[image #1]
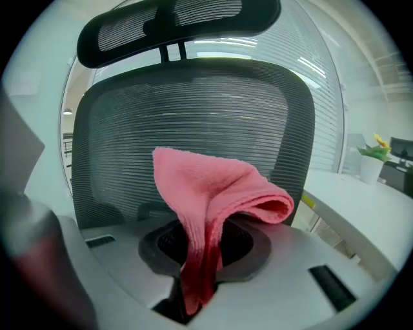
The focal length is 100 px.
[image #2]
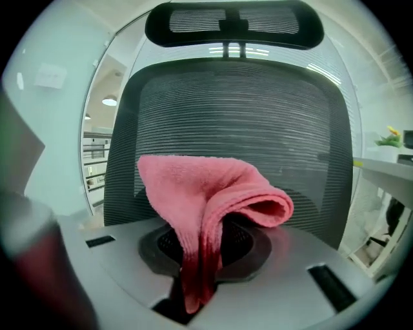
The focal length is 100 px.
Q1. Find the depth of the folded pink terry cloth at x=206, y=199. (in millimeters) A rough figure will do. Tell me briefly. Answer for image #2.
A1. Approximately 81 mm.

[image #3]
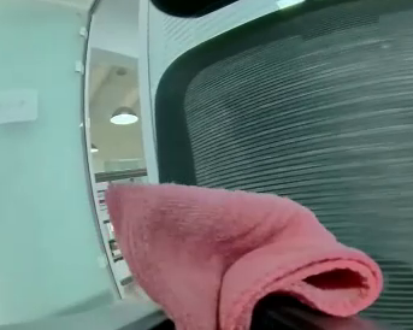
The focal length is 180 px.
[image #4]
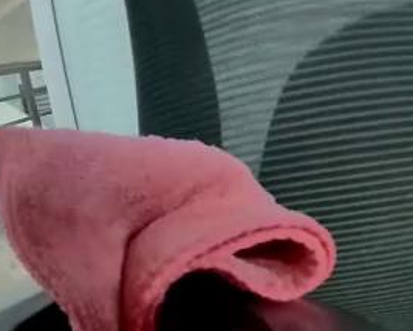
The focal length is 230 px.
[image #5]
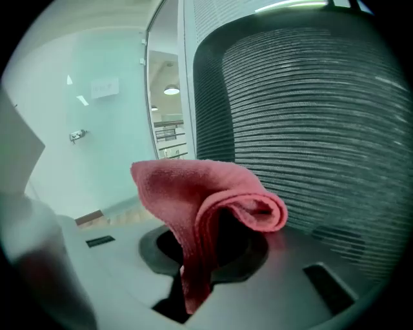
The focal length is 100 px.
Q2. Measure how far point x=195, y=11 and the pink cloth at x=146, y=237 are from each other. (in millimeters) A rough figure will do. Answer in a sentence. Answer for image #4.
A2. I get 133 mm.

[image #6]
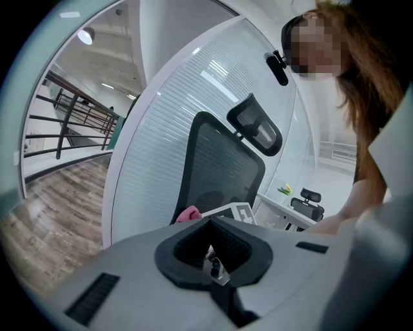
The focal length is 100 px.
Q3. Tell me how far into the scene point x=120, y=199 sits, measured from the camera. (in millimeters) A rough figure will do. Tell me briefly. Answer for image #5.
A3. Roughly 913 mm.

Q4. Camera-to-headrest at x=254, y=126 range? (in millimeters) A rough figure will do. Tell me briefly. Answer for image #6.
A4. About 423 mm from the camera.

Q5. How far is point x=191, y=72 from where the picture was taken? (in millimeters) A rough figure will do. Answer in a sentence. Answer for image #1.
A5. Point x=191, y=72 sits about 128 mm away.

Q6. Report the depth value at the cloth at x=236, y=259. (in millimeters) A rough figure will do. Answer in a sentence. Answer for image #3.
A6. It's 73 mm away.

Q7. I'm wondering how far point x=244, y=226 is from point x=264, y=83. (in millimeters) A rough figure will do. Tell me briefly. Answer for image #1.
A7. About 196 mm.

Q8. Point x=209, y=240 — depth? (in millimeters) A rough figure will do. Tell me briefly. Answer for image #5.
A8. Somewhere near 64 mm.

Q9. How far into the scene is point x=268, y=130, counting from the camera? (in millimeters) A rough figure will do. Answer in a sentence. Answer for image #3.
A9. That's 188 mm.

